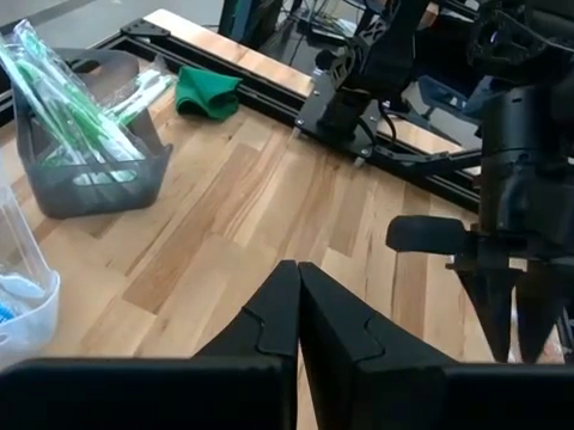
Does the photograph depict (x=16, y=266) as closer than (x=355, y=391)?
No

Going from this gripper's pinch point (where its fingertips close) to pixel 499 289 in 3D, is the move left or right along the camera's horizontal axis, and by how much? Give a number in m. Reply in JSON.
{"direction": "right", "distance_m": 0.152}

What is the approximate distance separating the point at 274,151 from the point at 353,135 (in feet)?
0.435

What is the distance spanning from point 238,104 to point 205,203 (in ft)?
0.693

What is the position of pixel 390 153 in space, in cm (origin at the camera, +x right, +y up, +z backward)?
(16.0, 9.6, -61.6)

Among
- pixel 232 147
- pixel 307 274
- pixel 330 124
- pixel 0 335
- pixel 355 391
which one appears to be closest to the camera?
pixel 355 391

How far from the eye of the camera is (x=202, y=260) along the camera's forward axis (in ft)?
1.330

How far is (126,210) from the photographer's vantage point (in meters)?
0.412

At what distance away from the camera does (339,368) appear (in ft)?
0.216

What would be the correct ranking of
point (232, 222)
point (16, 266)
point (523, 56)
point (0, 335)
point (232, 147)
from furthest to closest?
1. point (232, 147)
2. point (232, 222)
3. point (16, 266)
4. point (523, 56)
5. point (0, 335)

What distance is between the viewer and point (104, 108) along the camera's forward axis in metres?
0.418

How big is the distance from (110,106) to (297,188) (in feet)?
0.826

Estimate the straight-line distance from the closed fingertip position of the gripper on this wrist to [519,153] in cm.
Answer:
25.3

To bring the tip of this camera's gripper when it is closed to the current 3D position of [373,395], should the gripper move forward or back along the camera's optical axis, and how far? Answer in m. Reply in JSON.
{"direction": "back", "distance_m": 0.057}

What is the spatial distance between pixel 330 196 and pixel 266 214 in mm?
109

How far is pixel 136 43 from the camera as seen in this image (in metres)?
0.604

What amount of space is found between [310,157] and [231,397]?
0.559 m

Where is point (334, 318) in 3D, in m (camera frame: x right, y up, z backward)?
(0.009, -0.019, -0.072)

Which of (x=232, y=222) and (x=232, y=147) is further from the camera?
(x=232, y=147)

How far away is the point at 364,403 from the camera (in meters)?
0.056

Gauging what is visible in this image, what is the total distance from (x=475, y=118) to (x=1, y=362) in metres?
0.436

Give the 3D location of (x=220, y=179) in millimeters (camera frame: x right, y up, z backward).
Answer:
(-85, 45, -492)

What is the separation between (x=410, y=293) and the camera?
0.472 meters

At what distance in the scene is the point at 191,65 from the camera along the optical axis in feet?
2.075

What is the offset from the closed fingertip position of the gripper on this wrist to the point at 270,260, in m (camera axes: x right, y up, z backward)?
(-0.021, -0.032, -0.326)

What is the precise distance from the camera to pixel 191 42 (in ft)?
2.255

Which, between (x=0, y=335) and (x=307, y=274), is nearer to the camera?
(x=307, y=274)
